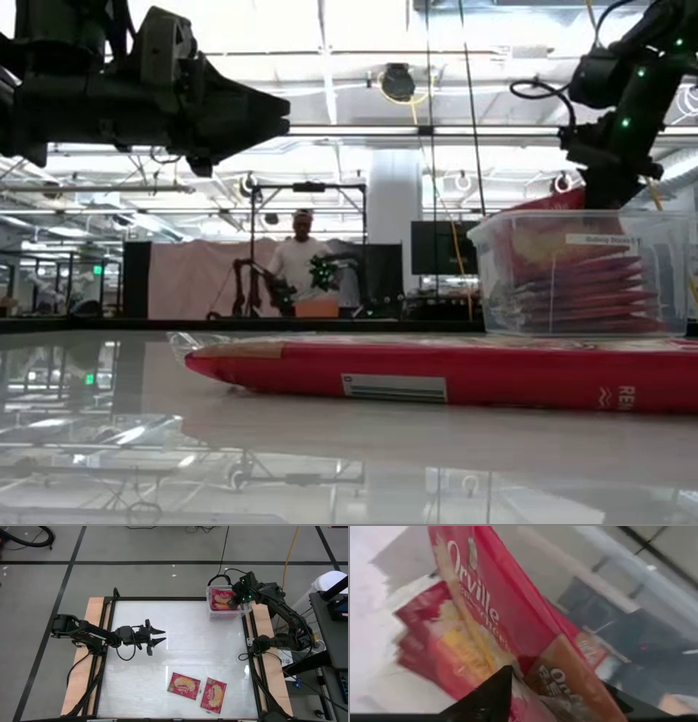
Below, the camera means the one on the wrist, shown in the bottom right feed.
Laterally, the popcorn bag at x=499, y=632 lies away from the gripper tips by 2 cm left.
